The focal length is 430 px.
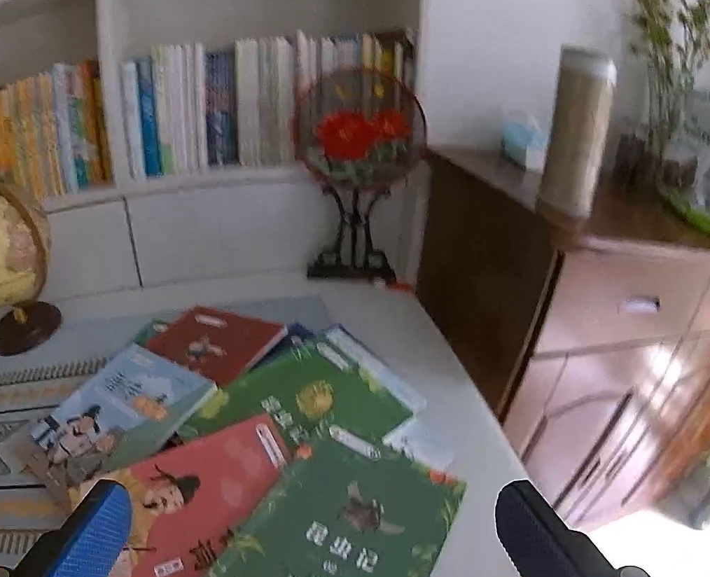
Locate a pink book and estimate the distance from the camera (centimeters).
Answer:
(181, 530), 31.1 centimeters

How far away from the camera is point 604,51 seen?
2.289 ft

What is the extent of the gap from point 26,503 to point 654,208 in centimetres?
100.6

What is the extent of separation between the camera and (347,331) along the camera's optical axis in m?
0.621

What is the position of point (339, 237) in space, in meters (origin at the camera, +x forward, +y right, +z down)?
(0.737, -0.025, -0.088)

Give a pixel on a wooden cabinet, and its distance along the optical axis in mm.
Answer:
(656,341), 578 mm

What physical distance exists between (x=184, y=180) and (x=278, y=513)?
53.3 centimetres

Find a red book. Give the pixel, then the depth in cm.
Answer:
(216, 341), 54.7 cm

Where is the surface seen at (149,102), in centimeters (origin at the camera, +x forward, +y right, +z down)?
(60.2, -32.1, -31.8)

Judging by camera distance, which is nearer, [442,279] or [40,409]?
[40,409]

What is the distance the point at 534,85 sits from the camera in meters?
0.712

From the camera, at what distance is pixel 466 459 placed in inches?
17.15

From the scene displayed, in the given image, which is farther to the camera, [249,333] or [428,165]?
[428,165]

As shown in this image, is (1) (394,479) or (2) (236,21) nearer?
(1) (394,479)

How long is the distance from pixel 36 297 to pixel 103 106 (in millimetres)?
331

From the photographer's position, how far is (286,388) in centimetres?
46.6

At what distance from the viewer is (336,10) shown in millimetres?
744

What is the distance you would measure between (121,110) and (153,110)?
2.18 inches

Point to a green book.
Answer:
(341, 551)

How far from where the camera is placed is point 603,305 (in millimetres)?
493

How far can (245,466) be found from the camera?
37.0 cm

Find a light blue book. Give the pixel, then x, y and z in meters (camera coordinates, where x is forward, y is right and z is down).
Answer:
(125, 404), at (0.427, -0.260, 0.126)
